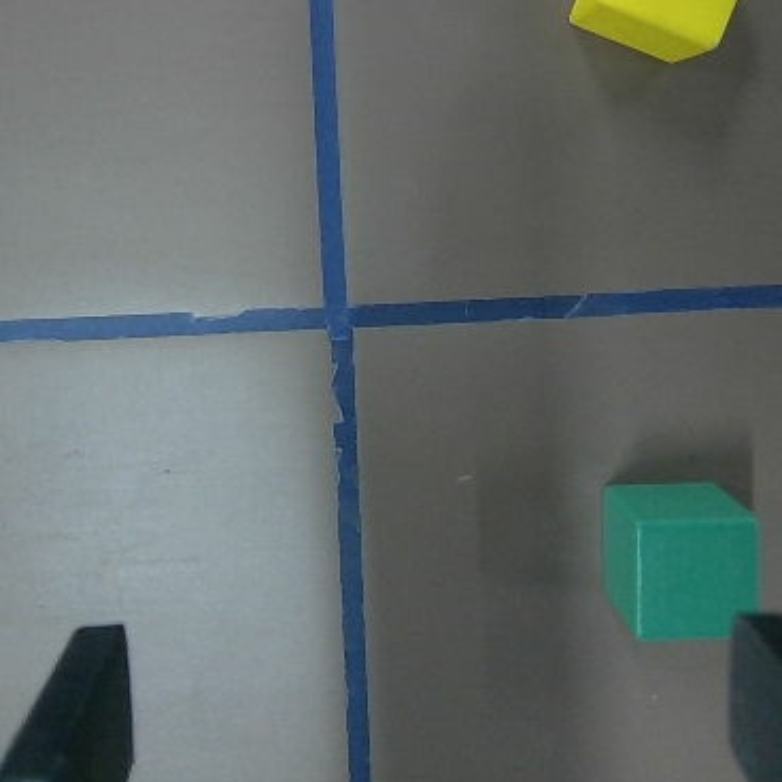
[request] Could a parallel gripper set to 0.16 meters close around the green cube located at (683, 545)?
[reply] yes
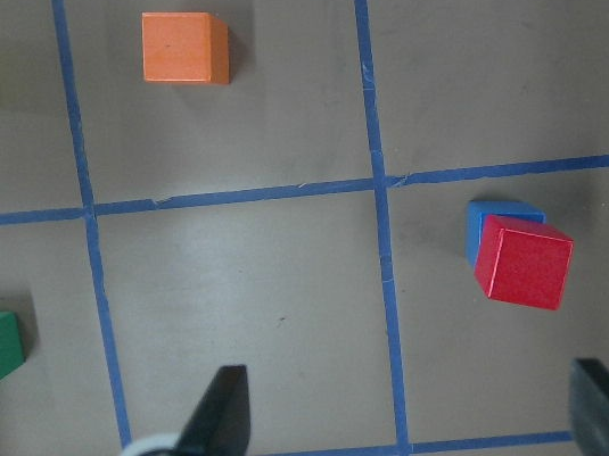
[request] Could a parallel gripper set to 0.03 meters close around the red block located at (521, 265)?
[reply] no
